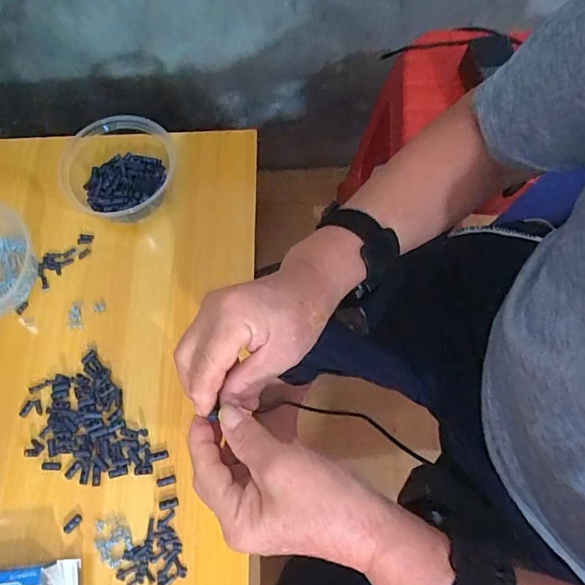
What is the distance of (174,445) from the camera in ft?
1.46

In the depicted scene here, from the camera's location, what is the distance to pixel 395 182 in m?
0.37

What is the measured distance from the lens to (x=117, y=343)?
47.5 centimetres

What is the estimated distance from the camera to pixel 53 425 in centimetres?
43.9

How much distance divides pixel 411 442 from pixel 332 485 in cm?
77.2

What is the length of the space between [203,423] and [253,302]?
3.52 inches

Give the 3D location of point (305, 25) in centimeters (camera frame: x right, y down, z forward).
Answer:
(1.8, -47.7, 83.4)

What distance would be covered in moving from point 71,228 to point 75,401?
212 mm

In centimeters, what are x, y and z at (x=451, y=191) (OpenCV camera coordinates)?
(12.4, -7.9, 38.0)

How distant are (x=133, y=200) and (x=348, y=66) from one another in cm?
61.3

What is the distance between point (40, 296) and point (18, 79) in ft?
2.04

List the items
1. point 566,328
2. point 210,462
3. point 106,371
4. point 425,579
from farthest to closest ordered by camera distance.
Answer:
point 106,371 → point 566,328 → point 210,462 → point 425,579

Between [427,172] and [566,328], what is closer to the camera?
[566,328]

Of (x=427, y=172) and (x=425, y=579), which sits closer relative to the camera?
(x=425, y=579)

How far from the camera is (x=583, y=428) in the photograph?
287 millimetres

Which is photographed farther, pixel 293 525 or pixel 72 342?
pixel 72 342

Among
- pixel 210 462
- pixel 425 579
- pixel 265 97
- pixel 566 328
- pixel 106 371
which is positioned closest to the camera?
pixel 425 579

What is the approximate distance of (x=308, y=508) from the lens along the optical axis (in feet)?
0.82

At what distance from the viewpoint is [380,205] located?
0.37 meters

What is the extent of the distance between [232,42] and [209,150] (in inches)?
15.20

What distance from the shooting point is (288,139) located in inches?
43.07

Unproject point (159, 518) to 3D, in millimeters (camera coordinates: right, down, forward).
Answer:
(-129, 219, 416)

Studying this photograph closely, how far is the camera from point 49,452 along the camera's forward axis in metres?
0.43
